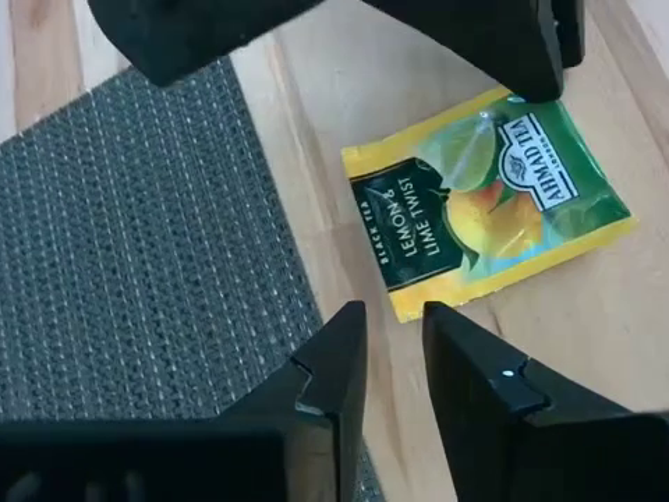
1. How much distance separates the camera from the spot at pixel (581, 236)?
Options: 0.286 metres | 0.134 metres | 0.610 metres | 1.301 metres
0.134 metres
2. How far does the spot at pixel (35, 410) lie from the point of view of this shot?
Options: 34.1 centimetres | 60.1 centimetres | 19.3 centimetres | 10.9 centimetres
19.3 centimetres
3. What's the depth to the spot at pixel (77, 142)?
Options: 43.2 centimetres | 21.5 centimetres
21.5 centimetres
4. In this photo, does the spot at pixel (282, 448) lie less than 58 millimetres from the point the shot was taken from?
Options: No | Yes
Yes
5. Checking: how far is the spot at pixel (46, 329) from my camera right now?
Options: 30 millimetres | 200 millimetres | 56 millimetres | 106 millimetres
200 millimetres
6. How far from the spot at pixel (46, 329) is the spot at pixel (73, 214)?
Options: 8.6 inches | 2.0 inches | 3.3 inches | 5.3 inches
2.0 inches
